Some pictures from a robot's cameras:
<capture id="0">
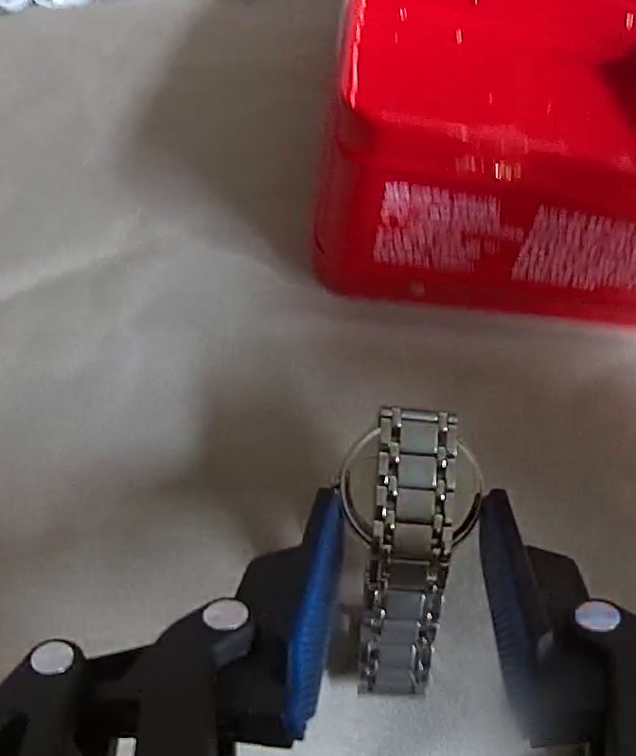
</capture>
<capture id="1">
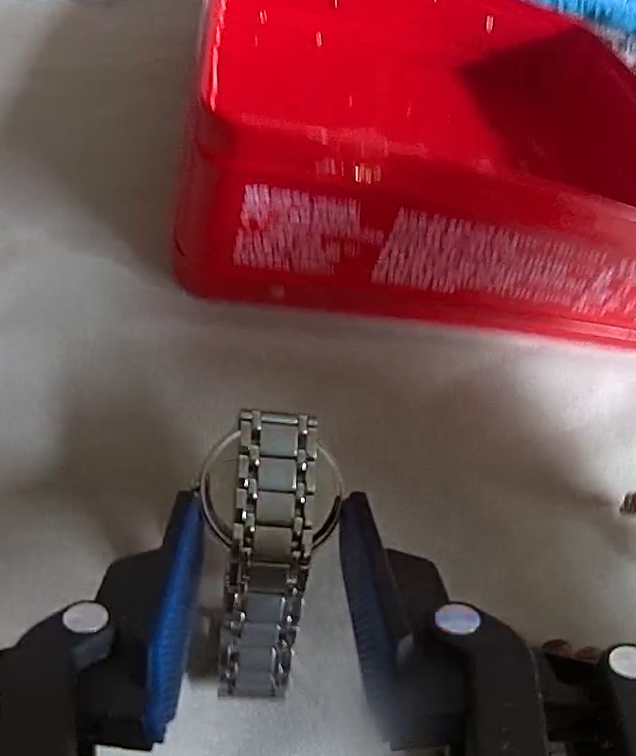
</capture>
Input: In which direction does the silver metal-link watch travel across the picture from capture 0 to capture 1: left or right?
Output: left
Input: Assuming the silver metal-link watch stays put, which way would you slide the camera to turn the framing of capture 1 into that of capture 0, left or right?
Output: left
